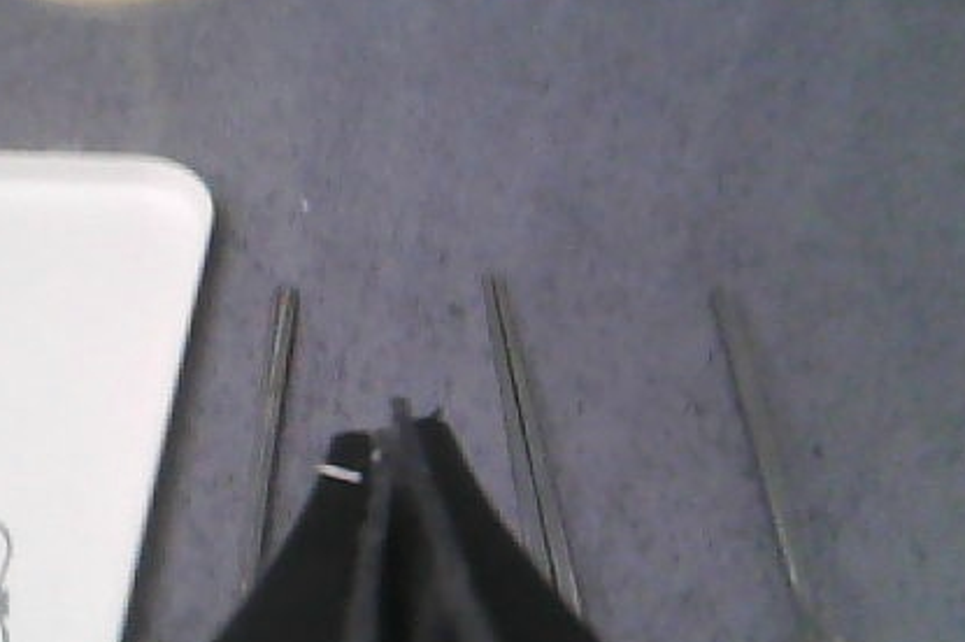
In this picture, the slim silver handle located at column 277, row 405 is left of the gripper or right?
left
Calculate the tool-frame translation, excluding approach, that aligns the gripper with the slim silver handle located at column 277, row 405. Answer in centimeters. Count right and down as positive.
-3.6, +12.4
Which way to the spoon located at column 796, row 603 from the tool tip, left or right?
right
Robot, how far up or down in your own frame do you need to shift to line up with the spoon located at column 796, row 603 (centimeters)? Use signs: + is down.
+15.1
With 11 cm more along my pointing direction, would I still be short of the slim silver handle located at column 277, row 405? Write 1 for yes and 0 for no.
1
